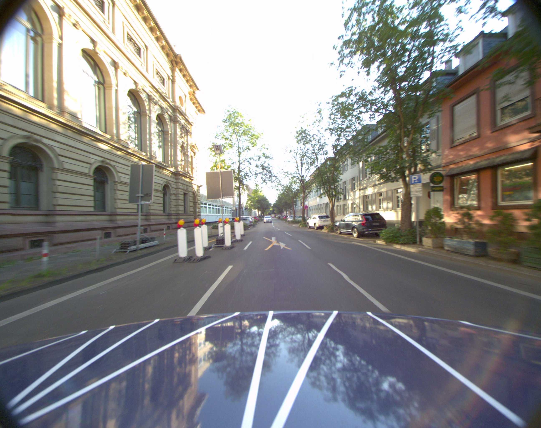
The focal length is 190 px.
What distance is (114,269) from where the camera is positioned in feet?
22.0

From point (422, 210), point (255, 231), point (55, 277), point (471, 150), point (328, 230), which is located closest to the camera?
point (55, 277)

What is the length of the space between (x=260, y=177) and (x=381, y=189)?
1364cm

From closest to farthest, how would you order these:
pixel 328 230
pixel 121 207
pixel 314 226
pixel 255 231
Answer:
pixel 121 207 < pixel 328 230 < pixel 255 231 < pixel 314 226

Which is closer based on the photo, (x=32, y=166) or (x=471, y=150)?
(x=32, y=166)

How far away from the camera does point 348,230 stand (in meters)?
14.2

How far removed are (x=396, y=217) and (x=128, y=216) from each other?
19.6 metres

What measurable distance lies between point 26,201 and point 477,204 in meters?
20.5

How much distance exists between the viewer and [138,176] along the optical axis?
9.40 metres

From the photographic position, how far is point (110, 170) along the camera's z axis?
1081cm

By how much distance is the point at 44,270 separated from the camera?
617 centimetres

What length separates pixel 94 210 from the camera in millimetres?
10468

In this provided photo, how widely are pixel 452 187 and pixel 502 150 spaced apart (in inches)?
105

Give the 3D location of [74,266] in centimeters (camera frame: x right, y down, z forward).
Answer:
(-696, 176, 670)

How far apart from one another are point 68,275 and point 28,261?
2.85m

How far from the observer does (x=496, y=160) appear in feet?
27.7

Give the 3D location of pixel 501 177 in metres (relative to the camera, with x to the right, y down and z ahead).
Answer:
(10.54, -1.76, 8.70)

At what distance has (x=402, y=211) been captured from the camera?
968 centimetres

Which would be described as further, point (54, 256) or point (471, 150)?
point (471, 150)

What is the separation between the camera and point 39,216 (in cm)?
766

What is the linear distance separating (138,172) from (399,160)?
1305 centimetres

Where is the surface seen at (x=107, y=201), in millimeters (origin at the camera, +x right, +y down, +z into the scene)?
(-9492, -840, 11000)

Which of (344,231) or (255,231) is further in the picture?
(255,231)
